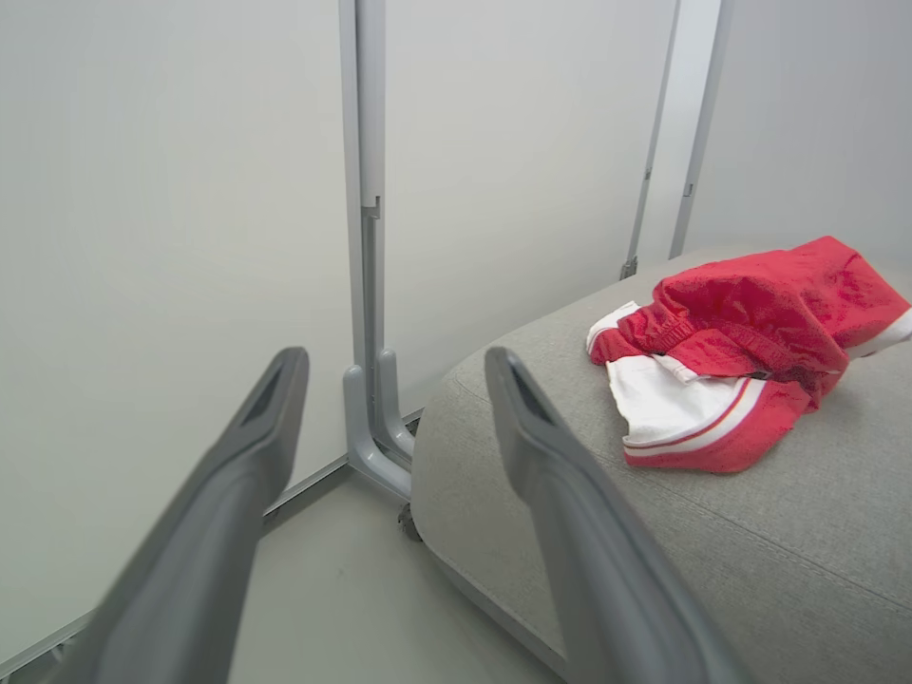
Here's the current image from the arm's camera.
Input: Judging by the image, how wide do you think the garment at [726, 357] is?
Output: The width across the garment at [726, 357] works out to 0.147 metres.
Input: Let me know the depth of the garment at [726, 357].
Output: Relative to the camera, the garment at [726, 357] sits at a depth of 0.397 metres.
